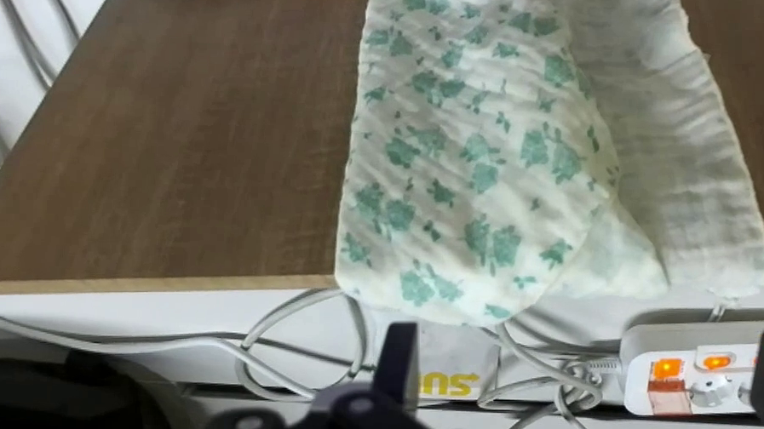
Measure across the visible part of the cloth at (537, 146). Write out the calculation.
Physical size: about 15.8 cm
Edge pixels: (350, 146), (737, 146)
Apparent size = 737 - 350 = 387 px
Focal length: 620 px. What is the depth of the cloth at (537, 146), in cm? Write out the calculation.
Depth = focal length * physical size / apparent size = 620 * 15.8 / 387 = 25.3 cm
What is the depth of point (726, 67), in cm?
30.1
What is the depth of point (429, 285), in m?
0.241
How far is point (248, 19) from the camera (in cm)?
35.4
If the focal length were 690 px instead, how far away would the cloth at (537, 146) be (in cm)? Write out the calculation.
Depth = focal length * physical size / apparent size = 690 * 15.8 / 387 = 28.2 cm
